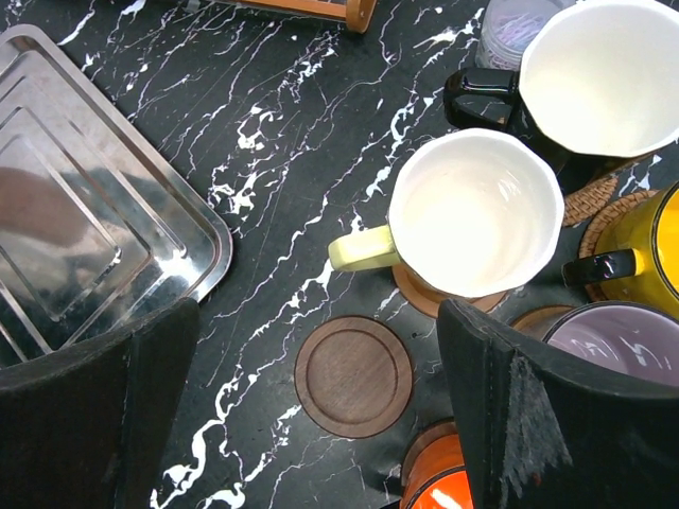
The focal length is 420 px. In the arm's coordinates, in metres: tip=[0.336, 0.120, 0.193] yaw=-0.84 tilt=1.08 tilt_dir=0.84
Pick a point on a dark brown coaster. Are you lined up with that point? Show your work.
Dark brown coaster: at (352, 368)
Going straight down, the gripper lands at: (367, 323)
Offset right in the image ~ -0.011 m
Offset up in the image ~ -0.033 m
Image right, in the arm's axes = (cos(yaw), sin(yaw)) = (cos(-0.84), sin(-0.84)) = (0.667, -0.745)
Image up, in the arm's axes = (-sin(yaw), cos(yaw)) = (0.745, 0.667)
Move = offset right * image right + offset up * image up = -0.011 * (0.667, -0.745) + (-0.033) * (0.745, 0.667) = (-0.032, -0.014) m
Goal = tip + move = (0.336, 0.120) + (-0.032, -0.014) = (0.304, 0.106) m
Distance to move = sqrt((-0.032)**2 + (-0.014)**2) = 0.035 m
Lined up (within 0.02 m)? 0.035 >= 0.02, so no
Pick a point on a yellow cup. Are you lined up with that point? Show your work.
Yellow cup: at (632, 264)
Going straight down, the gripper lands at: (367, 323)
Offset right in the image ~ 0.151 m
Offset up in the image ~ 0.026 m
Image right, in the arm's axes = (cos(yaw), sin(yaw)) = (cos(-0.84), sin(-0.84)) = (0.667, -0.745)
Image up, in the arm's axes = (-sin(yaw), cos(yaw)) = (0.745, 0.667)
Move = offset right * image right + offset up * image up = 0.151 * (0.667, -0.745) + 0.026 * (0.745, 0.667) = (0.120, -0.095) m
Goal = tip + move = (0.336, 0.120) + (0.120, -0.095) = (0.456, 0.025) m
Distance to move = sqrt(0.120**2 + (-0.095)**2) = 0.153 m
Lined up (within 0.02 m)? 0.153 >= 0.02, so no
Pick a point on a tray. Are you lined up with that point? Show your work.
Tray: at (109, 238)
Going straight down, the gripper lands at: (367, 323)
Offset right in the image ~ -0.229 m
Offset up in the image ~ 0.076 m
Image right, in the arm's axes = (cos(yaw), sin(yaw)) = (cos(-0.84), sin(-0.84)) = (0.667, -0.745)
Image up, in the arm's axes = (-sin(yaw), cos(yaw)) = (0.745, 0.667)
Move = offset right * image right + offset up * image up = -0.229 * (0.667, -0.745) + 0.076 * (0.745, 0.667) = (-0.096, 0.221) m
Goal = tip + move = (0.336, 0.120) + (-0.096, 0.221) = (0.240, 0.341) m
Distance to move = sqrt((-0.096)**2 + 0.221**2) = 0.241 m
Lined up (within 0.02 m)? 0.241 >= 0.02, so no
